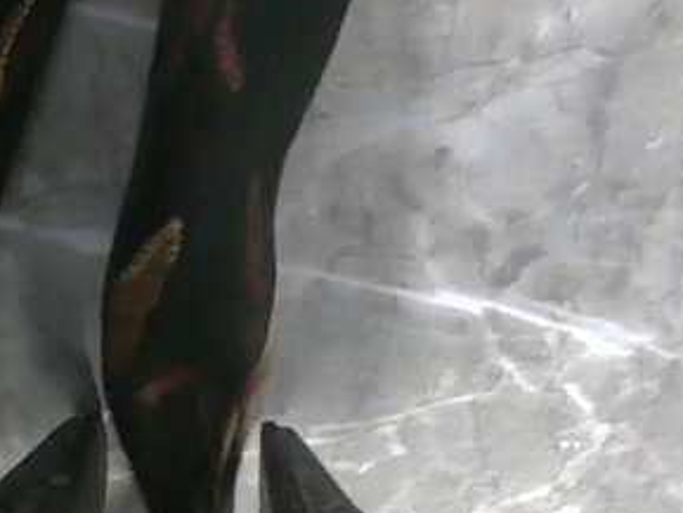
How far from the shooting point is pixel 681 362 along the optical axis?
0.563 ft

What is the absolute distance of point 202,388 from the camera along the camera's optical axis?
0.13 metres

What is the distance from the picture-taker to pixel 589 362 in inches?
6.53

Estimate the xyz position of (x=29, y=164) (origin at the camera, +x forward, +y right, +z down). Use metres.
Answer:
(0.116, -0.036, -0.011)

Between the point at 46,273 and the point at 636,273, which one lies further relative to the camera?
the point at 636,273

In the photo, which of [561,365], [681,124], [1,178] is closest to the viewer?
[1,178]

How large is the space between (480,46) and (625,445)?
9.2 centimetres

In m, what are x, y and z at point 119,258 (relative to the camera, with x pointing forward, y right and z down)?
(0.122, -0.027, 0.000)

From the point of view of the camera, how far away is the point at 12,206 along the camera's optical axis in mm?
119

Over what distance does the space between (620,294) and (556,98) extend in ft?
0.13

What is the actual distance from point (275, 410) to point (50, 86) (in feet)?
0.21

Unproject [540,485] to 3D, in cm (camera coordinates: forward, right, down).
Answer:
(18.7, 3.5, 4.2)

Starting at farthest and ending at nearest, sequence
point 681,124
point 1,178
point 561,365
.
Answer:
1. point 561,365
2. point 681,124
3. point 1,178

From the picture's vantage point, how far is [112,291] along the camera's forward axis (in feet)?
0.41

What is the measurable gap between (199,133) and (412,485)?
90mm

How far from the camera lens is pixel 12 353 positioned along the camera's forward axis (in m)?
0.14

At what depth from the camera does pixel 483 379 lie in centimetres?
16.2

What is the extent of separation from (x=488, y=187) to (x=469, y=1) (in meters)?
0.03

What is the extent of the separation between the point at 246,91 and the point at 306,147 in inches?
0.66

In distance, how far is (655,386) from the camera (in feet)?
0.57

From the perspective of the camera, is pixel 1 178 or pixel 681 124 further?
pixel 681 124

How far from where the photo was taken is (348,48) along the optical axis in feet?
0.38

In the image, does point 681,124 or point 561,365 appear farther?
point 561,365
